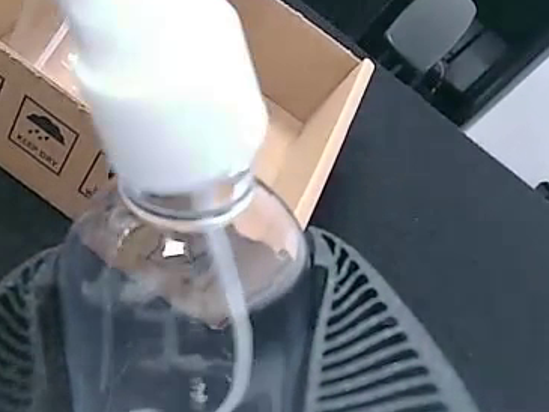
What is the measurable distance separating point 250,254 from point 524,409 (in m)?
0.272

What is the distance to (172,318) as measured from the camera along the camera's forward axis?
3.74 inches

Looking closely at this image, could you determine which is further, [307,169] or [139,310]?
[307,169]

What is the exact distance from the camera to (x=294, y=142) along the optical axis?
34.5 cm

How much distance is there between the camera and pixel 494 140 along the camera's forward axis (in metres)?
1.684

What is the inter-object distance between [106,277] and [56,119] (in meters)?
0.145

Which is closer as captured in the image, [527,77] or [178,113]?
[178,113]

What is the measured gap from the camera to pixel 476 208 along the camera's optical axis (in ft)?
1.360

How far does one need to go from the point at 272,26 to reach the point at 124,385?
0.921ft

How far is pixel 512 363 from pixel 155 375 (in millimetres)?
280

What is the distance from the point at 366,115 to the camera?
413 millimetres

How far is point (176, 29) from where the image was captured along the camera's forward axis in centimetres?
7.3

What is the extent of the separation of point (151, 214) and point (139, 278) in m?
0.010

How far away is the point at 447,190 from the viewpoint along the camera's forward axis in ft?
1.344

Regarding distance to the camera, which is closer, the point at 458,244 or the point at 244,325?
the point at 244,325

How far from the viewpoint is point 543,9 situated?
56.24 inches

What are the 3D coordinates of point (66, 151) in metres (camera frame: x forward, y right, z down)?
(0.233, -0.073, -0.019)

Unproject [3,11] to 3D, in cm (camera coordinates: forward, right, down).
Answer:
(27.9, -11.6, -8.3)

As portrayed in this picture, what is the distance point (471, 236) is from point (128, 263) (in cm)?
32.5

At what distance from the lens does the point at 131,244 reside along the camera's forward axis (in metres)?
0.092

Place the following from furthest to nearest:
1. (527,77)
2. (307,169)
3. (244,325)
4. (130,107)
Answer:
(527,77) → (307,169) → (244,325) → (130,107)

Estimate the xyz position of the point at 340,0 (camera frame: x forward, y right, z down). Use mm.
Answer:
(679, 67, -206)

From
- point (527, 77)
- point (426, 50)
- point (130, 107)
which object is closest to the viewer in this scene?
point (130, 107)
